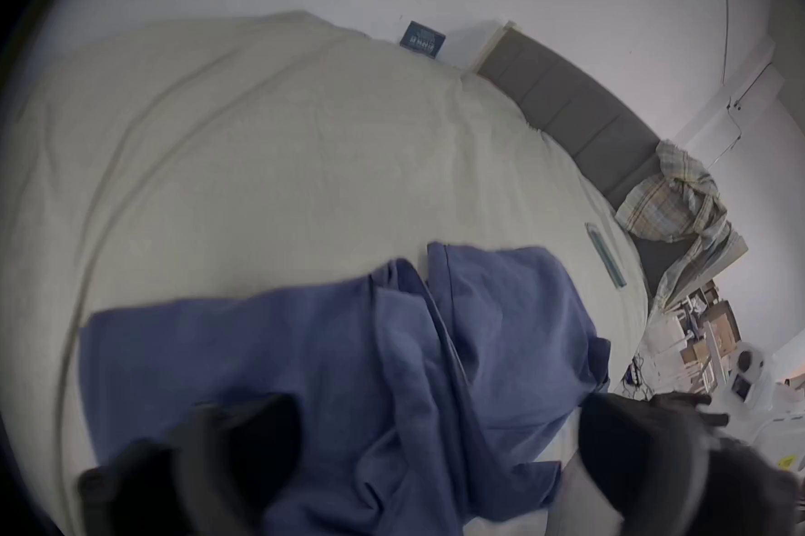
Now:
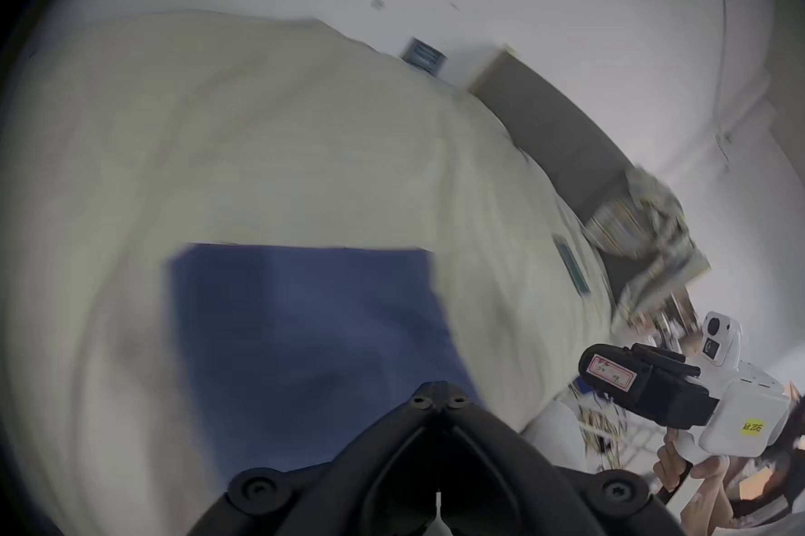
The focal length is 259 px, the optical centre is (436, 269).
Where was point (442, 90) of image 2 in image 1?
[446, 73]
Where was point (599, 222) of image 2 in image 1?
[632, 205]
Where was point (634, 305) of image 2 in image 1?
[671, 294]
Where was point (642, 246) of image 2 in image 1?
[678, 229]
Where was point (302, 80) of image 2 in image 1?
[281, 71]
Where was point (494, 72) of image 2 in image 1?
[499, 49]
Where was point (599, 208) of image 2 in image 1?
[630, 190]
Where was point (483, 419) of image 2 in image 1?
on the gripper
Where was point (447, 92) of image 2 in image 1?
[452, 75]
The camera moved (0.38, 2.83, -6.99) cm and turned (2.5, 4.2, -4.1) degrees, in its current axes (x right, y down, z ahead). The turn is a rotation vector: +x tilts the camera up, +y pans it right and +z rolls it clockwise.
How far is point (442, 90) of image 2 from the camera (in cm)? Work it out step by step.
Same point in image 1: (446, 73)
Lens distortion: too large to triangulate
Estimated depth ~ 77.5 cm
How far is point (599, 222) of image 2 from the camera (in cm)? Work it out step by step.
Same point in image 1: (632, 205)
Lens distortion: too large to triangulate
Estimated depth ~ 67.4 cm
